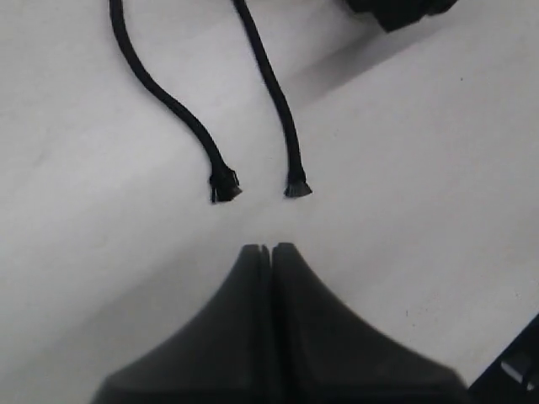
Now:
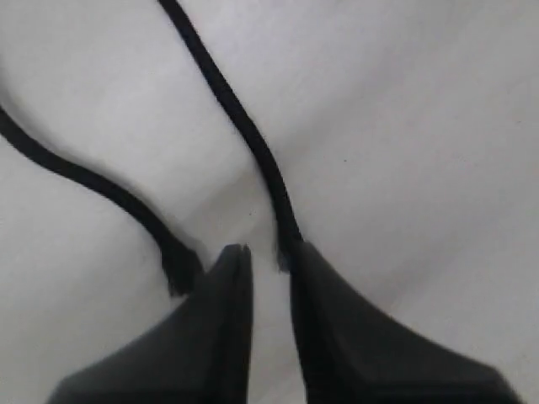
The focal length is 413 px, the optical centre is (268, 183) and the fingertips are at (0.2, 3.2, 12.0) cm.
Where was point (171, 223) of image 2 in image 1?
[221, 150]
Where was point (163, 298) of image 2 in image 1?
[206, 204]
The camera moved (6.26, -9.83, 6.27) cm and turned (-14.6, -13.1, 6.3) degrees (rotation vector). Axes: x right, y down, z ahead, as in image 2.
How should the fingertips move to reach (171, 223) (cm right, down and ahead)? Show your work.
Same point in image 1: (221, 150)
Lens distortion: small
Without the rotation = (221, 150) rotated by (14.6, 13.1, -6.3) degrees = (307, 40)
Parallax in y = 40 - 223 = -183 px
Pixels from centre = 40 - 183 = -143 px
Depth = (focal length * move down - pixels from centre * move ahead) / parallax = (413 * (-9.83) - (-143) * 6.27) / (-183) = (-4059.79 - (-896.61)) / (-183) = -3163.18 / (-183) = 17.3 cm
Right of the camera = (x - centre x) * depth / focal length = (171 - 268) * 17.3 / 413 = -4.1 cm
Down from the camera = (y - centre y) * depth / focal length = (223 - 183) * 17.3 / 413 = 1.7 cm
Offset = (right, down, depth) - fingertips = (-4.1, 1.7, 17.3) - (0.2, 3.2, 12.0) = (-4.3, -1.5, 5.3) cm
Between the fingers? no
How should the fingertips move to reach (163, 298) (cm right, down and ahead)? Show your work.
Same point in image 1: (206, 204)
Lens distortion: small
Without the rotation = (206, 204) rotated by (14.6, 13.1, -6.3) degrees = (298, 99)
Parallax in y = 99 - 298 = -199 px
Pixels from centre = 99 - 183 = -84 px
Depth = (focal length * move down - pixels from centre * move ahead) / parallax = (413 * (-9.83) - (-84) * 6.27) / (-199) = (-4059.79 - (-526.68)) / (-199) = -3533.11 / (-199) = 17.8 cm
Right of the camera = (x - centre x) * depth / focal length = (163 - 268) * 17.8 / 413 = -4.5 cm
Down from the camera = (y - centre y) * depth / focal length = (298 - 183) * 17.8 / 413 = 5.0 cm
Offset = (right, down, depth) - fingertips = (-4.5, 5.0, 17.8) - (0.2, 3.2, 12.0) = (-4.7, 1.8, 5.8) cm
Between the fingers? no
